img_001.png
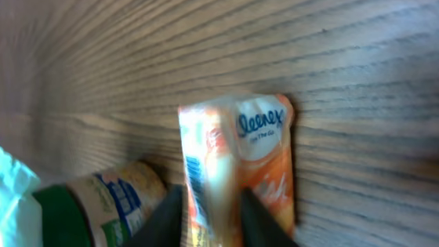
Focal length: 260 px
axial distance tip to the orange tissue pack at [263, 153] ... 0.014 m
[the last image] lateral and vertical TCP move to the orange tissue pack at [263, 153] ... 0.020 m to the right / 0.011 m up
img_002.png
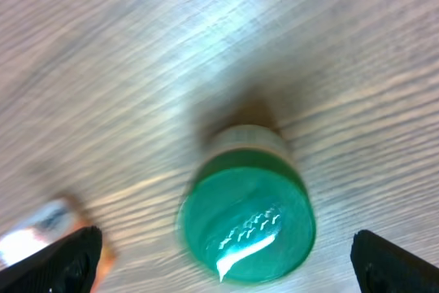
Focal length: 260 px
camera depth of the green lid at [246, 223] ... 0.118 m
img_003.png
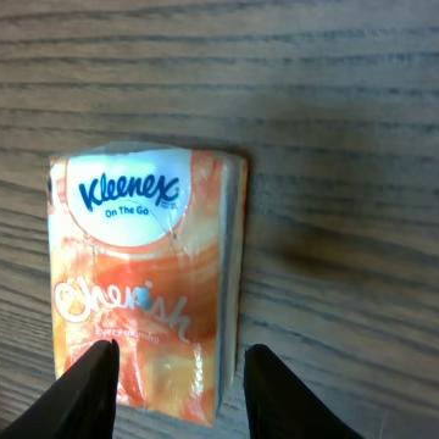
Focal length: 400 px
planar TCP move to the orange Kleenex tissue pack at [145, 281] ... 0.010 m to the left / 0.013 m up
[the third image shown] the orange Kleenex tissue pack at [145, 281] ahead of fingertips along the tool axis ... 0.016 m
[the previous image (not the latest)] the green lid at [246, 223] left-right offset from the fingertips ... 0.008 m to the right
